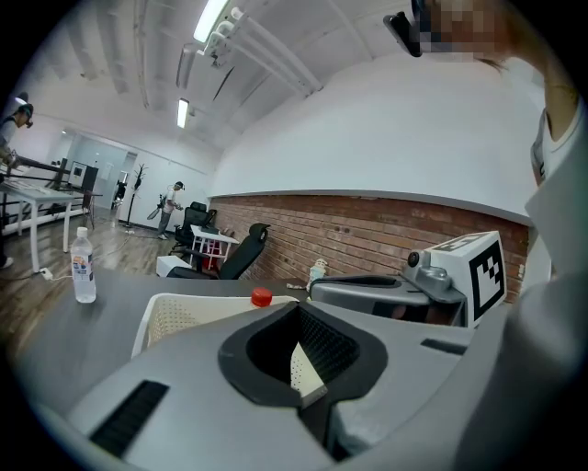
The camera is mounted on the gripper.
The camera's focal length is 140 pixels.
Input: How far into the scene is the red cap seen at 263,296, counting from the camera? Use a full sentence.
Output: From the viewpoint of this photo, the red cap seen at 263,296 is 20cm away.
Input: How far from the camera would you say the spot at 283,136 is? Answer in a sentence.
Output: The distance between the camera and the spot at 283,136 comes out to 145cm.
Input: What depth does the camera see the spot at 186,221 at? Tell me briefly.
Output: The spot at 186,221 sits 241cm from the camera.
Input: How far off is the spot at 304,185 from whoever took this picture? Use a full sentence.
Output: Relative to the camera, the spot at 304,185 sits at a depth of 104cm.
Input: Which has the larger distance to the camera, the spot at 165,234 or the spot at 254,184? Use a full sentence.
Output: Measured from the camera, the farther of the spot at 165,234 and the spot at 254,184 is the spot at 165,234.
